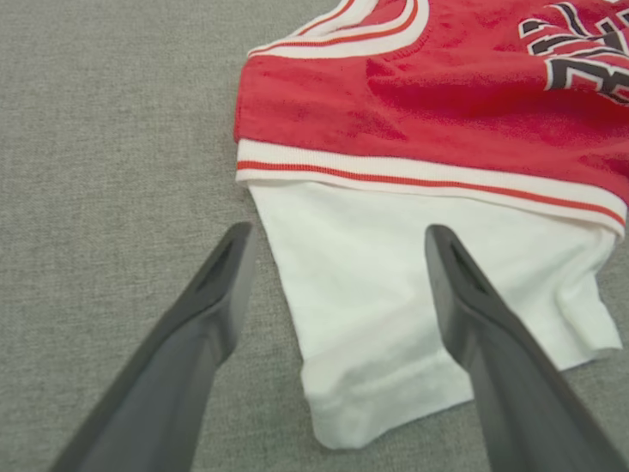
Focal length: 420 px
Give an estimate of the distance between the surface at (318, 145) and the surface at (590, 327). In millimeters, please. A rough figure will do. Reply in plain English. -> Best guess: 120 mm.
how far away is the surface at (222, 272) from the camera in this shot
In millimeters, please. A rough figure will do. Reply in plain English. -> Looks like 88 mm.
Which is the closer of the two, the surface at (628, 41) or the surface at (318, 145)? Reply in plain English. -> The surface at (318, 145), by the look of it.
